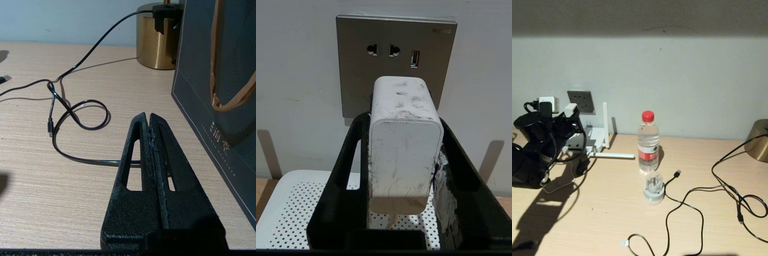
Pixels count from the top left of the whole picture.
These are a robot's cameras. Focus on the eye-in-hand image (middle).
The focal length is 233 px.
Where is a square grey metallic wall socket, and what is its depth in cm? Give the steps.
Location: (395, 63)
Endpoints: (339, 66), (448, 66)
Apparent size = 448 − 339 = 109 px
Actual size ≈ 8.3 cm
Distance = focal length × actual size / apparent size = 233 × 8.3 / 109 = 17.7 cm
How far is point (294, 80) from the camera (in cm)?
19.8
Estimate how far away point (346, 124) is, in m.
0.22
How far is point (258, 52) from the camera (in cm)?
18.6
